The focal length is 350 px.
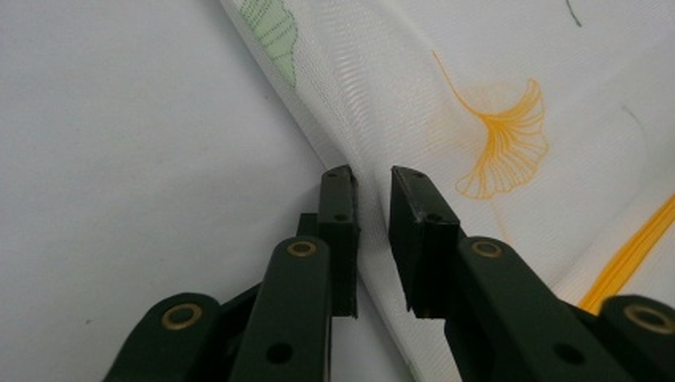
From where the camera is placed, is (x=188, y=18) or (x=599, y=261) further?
(x=599, y=261)

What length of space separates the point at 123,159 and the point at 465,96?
11.4 cm

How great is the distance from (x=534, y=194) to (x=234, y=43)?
121 millimetres

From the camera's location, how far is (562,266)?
0.131m

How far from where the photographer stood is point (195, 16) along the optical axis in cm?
10.0

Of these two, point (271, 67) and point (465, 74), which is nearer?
point (271, 67)

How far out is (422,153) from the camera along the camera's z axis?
10.8 centimetres

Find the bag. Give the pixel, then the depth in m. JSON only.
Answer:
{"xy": [478, 96], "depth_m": 0.130}

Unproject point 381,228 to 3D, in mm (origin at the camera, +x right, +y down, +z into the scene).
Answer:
(13, 11, 101)

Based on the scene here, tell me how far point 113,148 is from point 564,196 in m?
0.161

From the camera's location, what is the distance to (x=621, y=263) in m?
0.143

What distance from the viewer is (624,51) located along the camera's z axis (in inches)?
6.12

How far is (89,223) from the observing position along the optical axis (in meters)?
0.089

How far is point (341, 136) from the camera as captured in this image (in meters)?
0.099

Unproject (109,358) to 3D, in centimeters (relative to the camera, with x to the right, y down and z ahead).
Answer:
(-6.0, 4.5, 9.0)

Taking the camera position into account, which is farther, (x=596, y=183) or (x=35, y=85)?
(x=596, y=183)

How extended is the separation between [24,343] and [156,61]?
3.10 inches

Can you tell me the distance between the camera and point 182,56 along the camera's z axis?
9.8 centimetres
